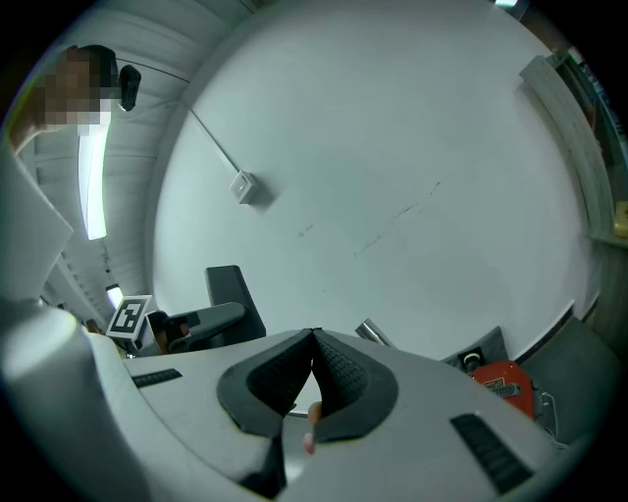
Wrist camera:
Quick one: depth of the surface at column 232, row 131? About 18.7 inches.
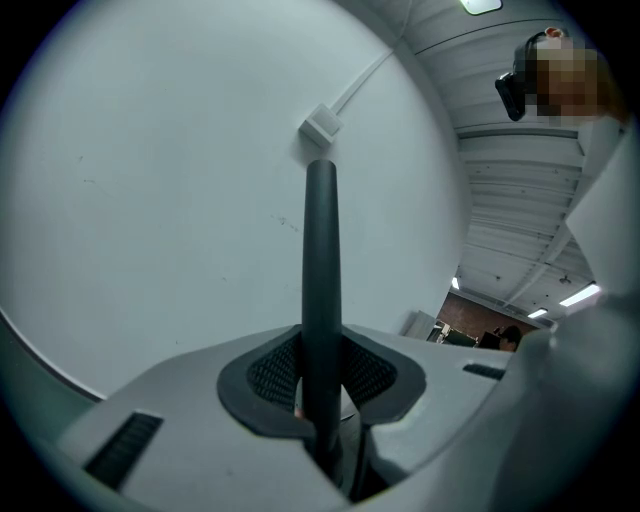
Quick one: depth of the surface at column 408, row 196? About 23.8 inches.
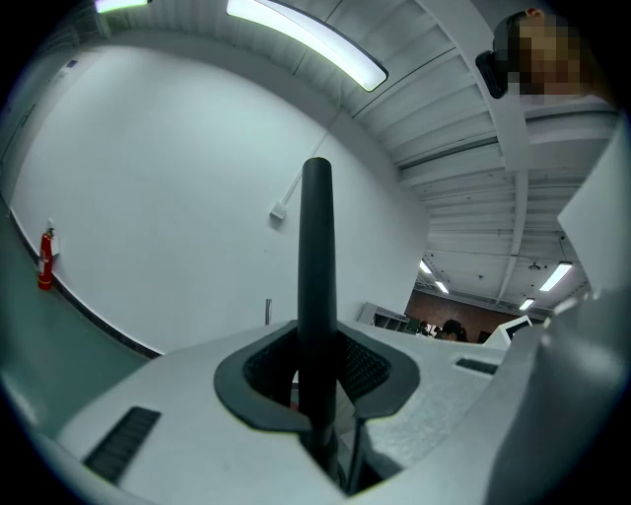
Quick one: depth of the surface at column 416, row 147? About 47.6 inches.
